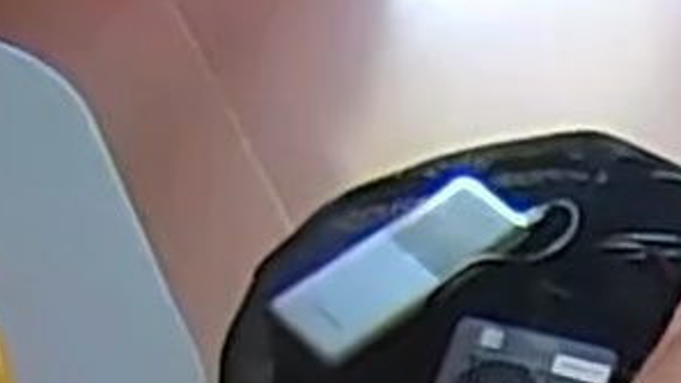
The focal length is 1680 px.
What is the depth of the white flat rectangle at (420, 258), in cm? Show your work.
Opposite edges: (296, 341), (505, 200)
Actual size: about 12.1 cm
Apparent size = sqrt((505 - 296)^2 + (341 - 200)^2) = 252 px
Distance from the camera = focal length * actual size / apparent size = 1680 * 12.1 / 252 = 80.7 cm
